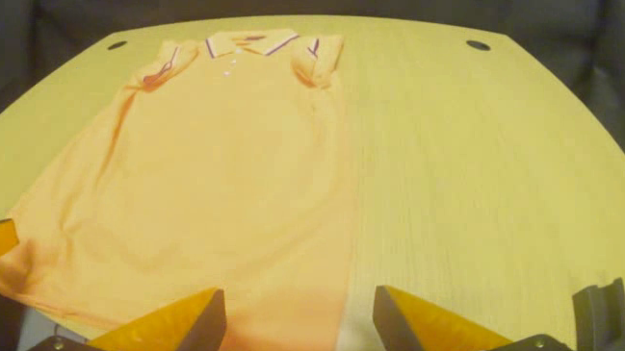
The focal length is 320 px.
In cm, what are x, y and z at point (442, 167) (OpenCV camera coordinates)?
(12.2, -0.7, 26.9)

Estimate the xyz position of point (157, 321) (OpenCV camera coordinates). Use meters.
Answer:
(-0.064, 0.071, 0.104)

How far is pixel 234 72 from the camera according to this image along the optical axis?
0.411 m

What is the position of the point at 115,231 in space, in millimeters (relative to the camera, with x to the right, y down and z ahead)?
(-160, 54, 210)

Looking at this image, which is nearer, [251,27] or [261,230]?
[261,230]

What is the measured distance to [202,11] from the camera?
0.652 meters

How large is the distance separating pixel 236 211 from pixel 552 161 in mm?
339

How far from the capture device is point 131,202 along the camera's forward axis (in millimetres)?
233

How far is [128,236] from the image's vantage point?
20.8cm

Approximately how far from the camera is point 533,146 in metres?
0.290

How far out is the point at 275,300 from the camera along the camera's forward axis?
182mm

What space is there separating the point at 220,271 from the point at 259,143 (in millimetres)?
150

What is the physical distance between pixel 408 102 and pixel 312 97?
118mm

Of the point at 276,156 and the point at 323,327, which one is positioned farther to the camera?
the point at 276,156

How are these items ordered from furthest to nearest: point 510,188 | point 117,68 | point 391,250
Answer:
point 117,68
point 510,188
point 391,250

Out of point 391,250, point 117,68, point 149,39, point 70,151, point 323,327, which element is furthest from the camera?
point 149,39

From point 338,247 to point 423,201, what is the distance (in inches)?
3.35

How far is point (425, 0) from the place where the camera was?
1.928 ft

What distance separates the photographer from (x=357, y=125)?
31.8cm

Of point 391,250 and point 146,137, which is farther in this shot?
point 146,137

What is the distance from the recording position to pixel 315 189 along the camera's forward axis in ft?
0.828

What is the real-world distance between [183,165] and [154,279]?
12.7cm

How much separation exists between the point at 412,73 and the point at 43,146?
0.541 m
